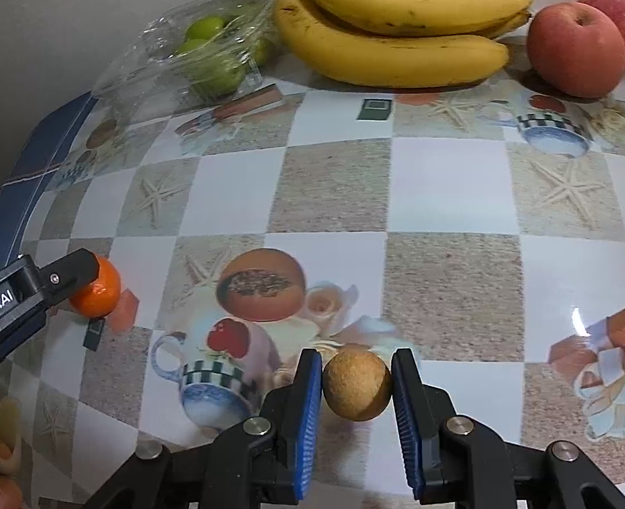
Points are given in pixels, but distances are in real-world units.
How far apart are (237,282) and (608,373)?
7.61 inches

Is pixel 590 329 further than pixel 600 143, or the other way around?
pixel 600 143

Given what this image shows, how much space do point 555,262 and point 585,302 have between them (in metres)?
0.025

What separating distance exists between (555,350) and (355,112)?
0.181m

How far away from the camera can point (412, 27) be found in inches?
7.12

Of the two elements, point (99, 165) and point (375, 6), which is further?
point (99, 165)

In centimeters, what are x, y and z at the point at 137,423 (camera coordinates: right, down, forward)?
(-10.6, 9.7, 17.3)

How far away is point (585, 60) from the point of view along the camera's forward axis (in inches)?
5.60

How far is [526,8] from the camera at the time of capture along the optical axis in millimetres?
159

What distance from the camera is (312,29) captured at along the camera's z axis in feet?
0.692

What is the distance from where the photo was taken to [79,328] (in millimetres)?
217

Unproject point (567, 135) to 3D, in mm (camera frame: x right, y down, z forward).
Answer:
(151, -75, 164)

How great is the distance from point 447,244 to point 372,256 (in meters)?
0.037

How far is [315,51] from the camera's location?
214 mm

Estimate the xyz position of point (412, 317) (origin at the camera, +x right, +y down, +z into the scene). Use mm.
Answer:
(45, 28, 153)

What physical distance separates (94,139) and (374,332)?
36.8 centimetres

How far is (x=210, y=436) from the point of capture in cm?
15.8

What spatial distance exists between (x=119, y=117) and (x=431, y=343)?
375mm

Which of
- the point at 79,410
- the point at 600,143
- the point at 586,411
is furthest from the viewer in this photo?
the point at 79,410

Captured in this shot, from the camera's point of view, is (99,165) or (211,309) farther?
(99,165)

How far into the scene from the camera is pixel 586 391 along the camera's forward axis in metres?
0.112

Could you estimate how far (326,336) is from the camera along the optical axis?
16.2cm

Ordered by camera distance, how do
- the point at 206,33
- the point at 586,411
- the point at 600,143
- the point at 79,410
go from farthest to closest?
the point at 206,33, the point at 79,410, the point at 600,143, the point at 586,411
